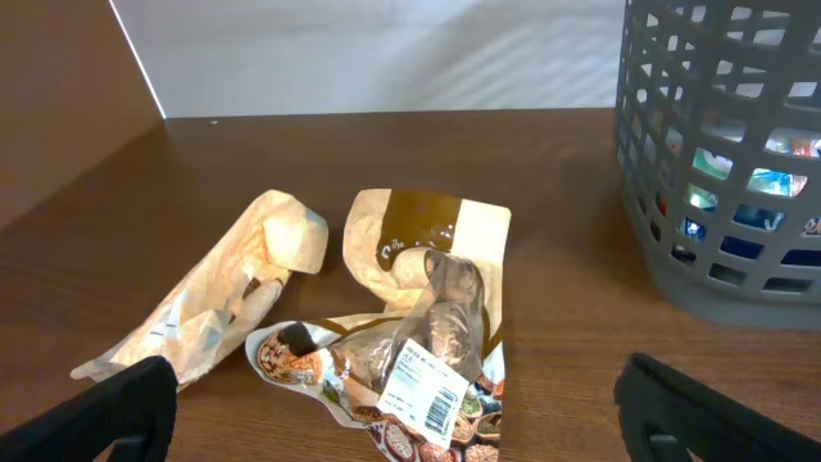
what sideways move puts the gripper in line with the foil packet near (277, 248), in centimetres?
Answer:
10.7 centimetres left.
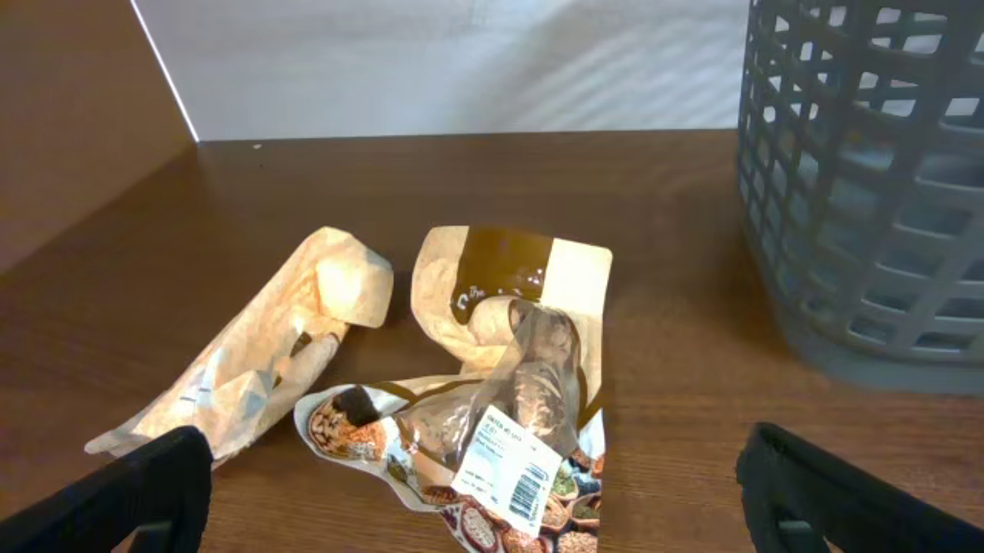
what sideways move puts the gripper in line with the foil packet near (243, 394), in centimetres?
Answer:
12.1 centimetres left.
